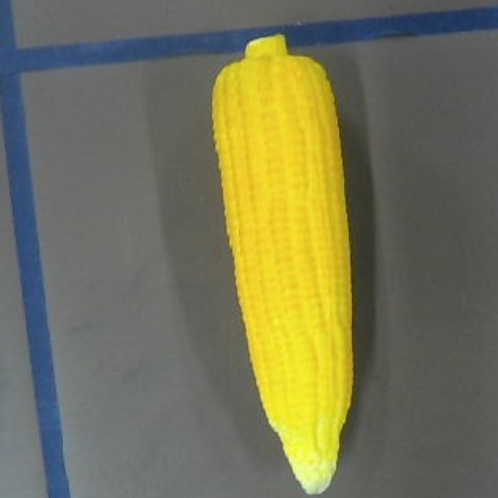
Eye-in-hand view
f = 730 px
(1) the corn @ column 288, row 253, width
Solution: I'd put it at 4.9cm.
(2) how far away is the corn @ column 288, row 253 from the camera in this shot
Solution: 29.1cm, roughly.
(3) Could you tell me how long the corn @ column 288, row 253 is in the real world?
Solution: Probably 19.1cm.
